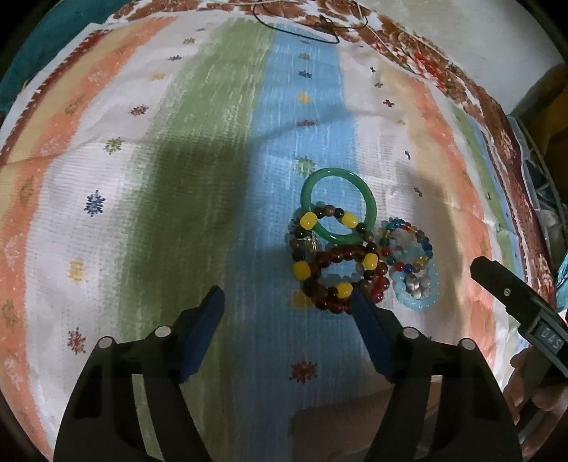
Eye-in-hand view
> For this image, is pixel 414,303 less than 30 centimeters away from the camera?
Yes
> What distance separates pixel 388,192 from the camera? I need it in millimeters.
About 217 millimeters from the camera.
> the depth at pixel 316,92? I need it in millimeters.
It's about 242 millimeters away.
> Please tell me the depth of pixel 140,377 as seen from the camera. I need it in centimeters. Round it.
Roughly 10 centimeters from the viewpoint.
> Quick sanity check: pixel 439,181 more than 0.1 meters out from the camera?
Yes
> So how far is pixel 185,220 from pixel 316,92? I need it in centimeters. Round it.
~23 centimeters
